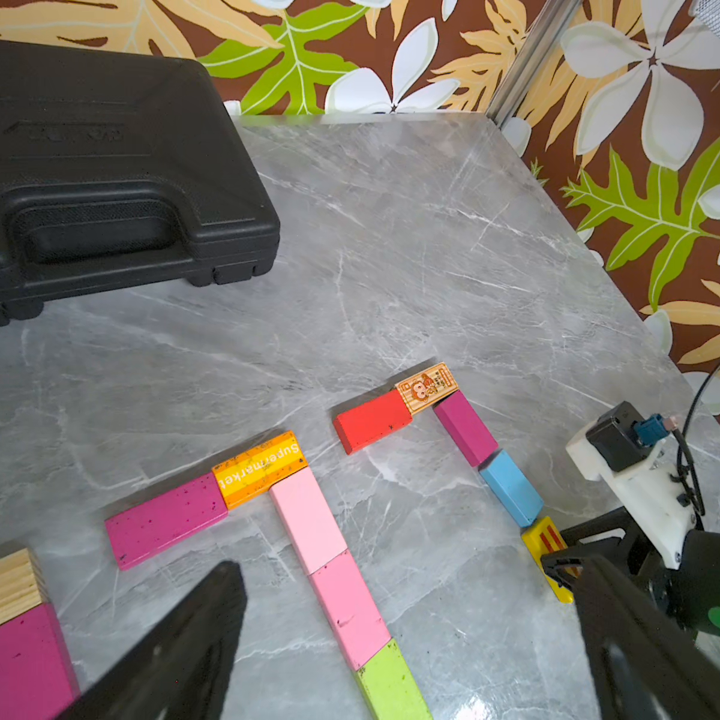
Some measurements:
For the fingers to line up with the printed wooden block at (426, 388), the hand should shift 1.5 cm to the right.
The distance separating the red block at (372, 422) from the fingertips is 23.4 cm.
